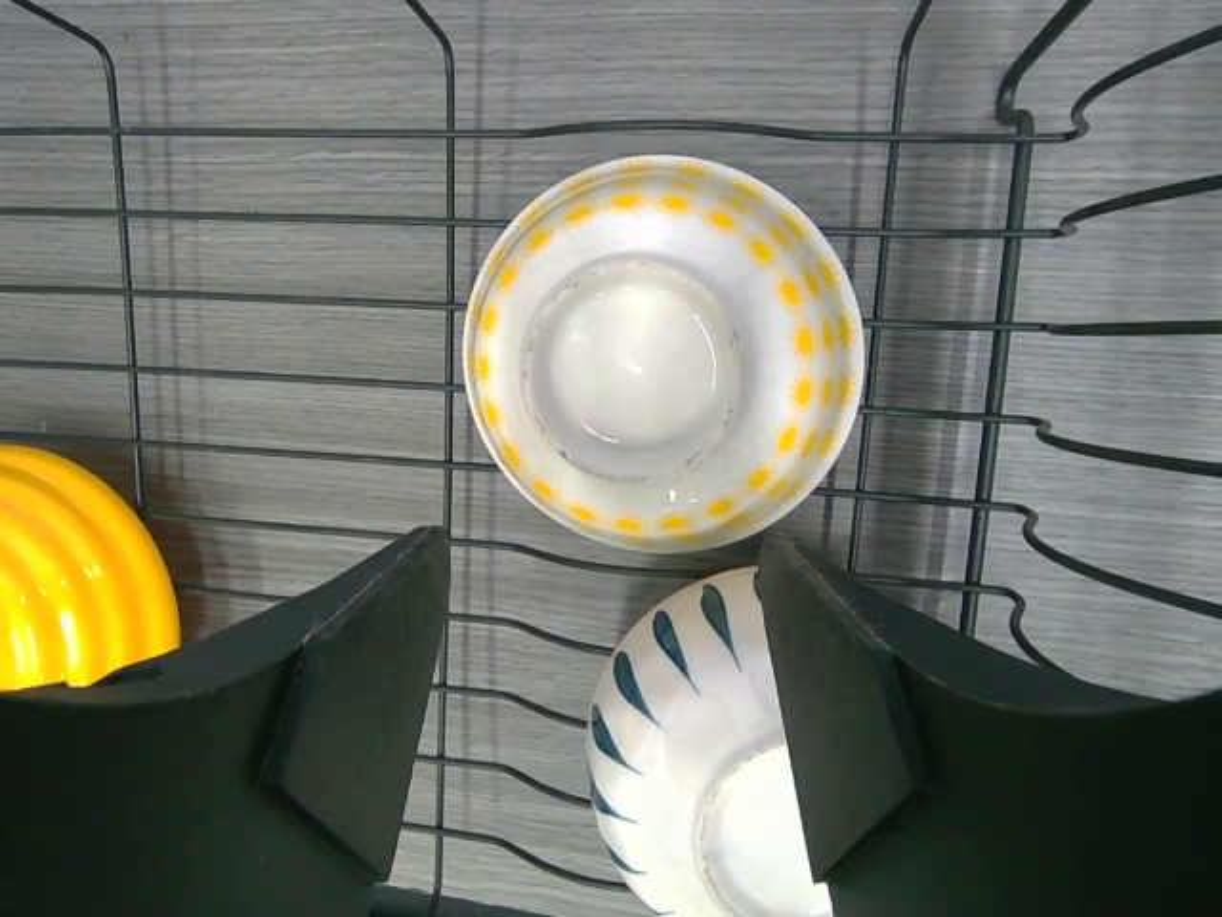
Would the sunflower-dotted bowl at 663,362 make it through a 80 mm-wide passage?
no

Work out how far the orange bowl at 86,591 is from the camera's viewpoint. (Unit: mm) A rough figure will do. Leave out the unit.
236

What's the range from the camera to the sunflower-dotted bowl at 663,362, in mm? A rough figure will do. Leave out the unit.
178

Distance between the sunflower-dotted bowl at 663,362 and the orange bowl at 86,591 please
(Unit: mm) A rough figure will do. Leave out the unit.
200

